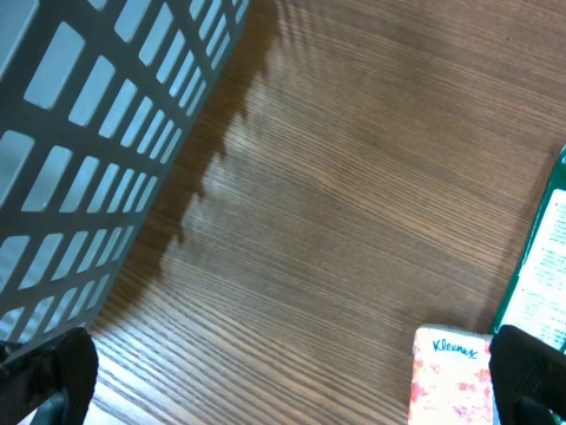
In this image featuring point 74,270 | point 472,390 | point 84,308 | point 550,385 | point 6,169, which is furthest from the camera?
point 84,308

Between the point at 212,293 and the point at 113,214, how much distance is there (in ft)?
0.331

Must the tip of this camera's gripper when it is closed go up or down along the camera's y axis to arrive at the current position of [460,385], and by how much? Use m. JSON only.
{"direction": "down", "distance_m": 0.084}

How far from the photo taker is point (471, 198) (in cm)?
29.2

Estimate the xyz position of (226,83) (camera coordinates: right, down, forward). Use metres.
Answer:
(-0.045, -0.105, 0.314)

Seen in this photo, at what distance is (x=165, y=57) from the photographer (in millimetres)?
201

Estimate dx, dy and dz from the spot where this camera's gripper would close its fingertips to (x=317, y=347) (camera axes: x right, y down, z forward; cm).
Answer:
(2.5, 7.1, 20.0)

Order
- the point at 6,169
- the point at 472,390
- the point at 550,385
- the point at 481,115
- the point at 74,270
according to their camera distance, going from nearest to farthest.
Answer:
the point at 550,385 < the point at 6,169 < the point at 74,270 < the point at 472,390 < the point at 481,115

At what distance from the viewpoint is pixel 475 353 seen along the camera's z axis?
10.09 inches

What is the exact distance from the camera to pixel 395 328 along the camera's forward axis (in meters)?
0.291

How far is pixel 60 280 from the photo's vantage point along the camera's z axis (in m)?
0.218

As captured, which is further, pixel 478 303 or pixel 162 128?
pixel 478 303

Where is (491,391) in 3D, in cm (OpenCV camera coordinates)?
(4.8, 4.1, 8.5)

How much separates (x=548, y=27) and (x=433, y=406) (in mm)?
304

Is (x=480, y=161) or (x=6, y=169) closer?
(x=6, y=169)

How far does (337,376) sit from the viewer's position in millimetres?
293

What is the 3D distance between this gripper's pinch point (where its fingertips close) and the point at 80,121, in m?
0.132

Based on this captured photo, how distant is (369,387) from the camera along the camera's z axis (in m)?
0.290

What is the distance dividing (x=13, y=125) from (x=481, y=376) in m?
0.294

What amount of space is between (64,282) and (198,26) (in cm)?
16.5

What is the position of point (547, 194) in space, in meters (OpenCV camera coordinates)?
(0.200, -0.014, 0.280)

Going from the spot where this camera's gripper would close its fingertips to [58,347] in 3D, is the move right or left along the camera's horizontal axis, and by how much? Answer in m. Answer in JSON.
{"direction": "left", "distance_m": 0.051}

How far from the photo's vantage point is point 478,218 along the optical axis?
11.44 inches

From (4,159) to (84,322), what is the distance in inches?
7.52

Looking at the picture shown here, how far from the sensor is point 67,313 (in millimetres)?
251

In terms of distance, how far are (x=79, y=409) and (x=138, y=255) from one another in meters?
0.233

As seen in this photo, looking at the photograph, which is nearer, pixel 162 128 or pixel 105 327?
pixel 162 128
